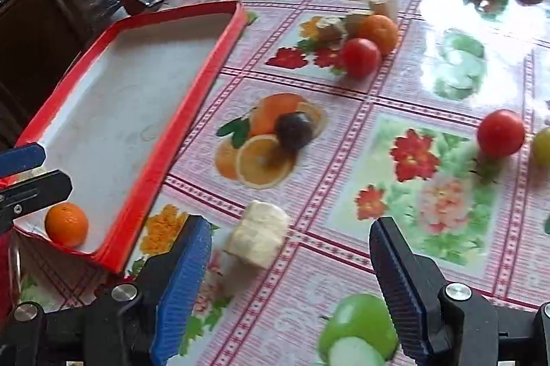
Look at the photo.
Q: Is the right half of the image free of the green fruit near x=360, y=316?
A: No
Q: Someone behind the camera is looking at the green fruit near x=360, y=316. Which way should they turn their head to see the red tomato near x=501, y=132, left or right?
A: Right
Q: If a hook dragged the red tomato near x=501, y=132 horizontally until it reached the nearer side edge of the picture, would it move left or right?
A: Right
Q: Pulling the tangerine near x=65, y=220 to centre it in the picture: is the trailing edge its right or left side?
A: Left
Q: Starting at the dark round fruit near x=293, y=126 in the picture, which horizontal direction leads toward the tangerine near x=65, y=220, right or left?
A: Left
